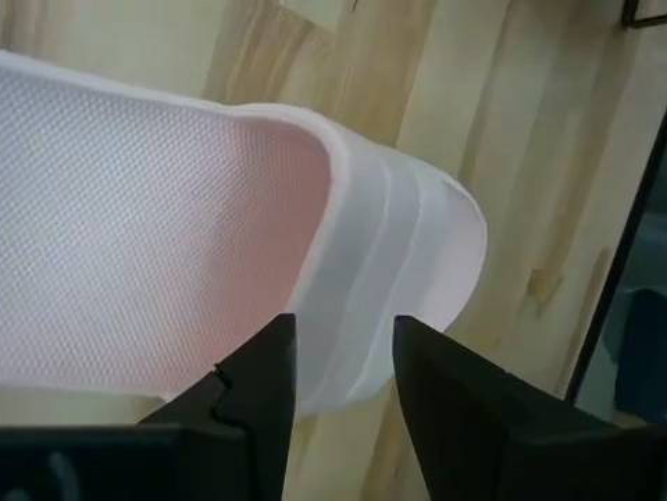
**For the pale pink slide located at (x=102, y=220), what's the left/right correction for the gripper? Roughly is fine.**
7 cm to the left

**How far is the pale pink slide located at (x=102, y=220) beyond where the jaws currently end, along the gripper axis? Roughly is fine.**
3 cm

